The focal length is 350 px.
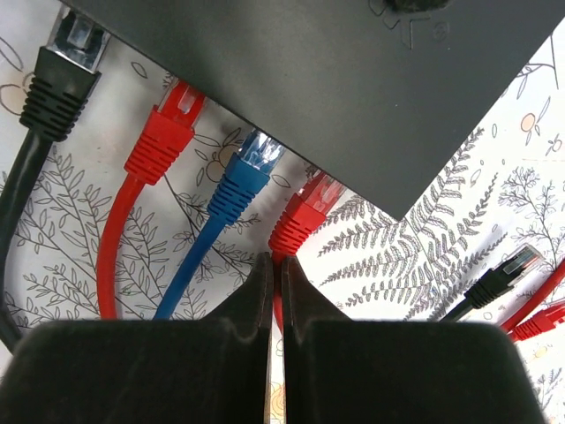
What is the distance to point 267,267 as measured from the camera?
0.400 feet

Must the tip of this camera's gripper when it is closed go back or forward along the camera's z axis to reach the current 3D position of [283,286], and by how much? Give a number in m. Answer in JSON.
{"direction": "back", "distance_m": 0.047}

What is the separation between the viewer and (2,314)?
0.125m

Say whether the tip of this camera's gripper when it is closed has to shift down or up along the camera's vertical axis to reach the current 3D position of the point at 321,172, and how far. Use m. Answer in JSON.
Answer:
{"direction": "up", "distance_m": 0.035}

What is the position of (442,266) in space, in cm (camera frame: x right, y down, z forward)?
(8.8, 2.8, 18.9)

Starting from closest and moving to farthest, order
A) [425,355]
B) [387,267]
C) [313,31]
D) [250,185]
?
1. [425,355]
2. [313,31]
3. [250,185]
4. [387,267]

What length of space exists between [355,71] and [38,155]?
0.096 m

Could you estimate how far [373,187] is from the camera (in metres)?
0.122

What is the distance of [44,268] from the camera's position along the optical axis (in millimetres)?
126

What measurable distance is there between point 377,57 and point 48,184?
0.366ft

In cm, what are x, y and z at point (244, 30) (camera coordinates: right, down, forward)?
(-1.0, -4.8, 8.8)

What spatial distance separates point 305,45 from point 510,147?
0.126m

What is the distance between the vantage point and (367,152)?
0.373 feet

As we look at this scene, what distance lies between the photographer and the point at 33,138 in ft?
0.322

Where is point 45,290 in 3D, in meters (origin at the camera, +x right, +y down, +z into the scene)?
(-0.090, 0.028, 0.130)

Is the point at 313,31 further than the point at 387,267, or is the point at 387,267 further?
the point at 387,267

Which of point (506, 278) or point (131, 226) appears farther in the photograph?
point (506, 278)

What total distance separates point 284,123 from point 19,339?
0.130 metres

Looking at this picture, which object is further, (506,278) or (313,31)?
(506,278)

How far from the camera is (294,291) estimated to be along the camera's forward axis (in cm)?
9.7

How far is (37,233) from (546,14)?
0.587 ft

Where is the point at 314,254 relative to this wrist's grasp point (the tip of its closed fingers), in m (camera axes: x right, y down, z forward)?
(0.016, -0.001, 0.010)

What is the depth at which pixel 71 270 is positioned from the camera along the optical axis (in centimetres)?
12.9

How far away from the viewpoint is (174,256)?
0.456ft

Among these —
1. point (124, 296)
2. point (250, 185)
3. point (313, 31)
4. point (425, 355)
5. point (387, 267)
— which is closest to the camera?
point (425, 355)

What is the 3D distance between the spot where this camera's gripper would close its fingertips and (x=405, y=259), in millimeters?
71

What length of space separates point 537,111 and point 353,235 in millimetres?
103
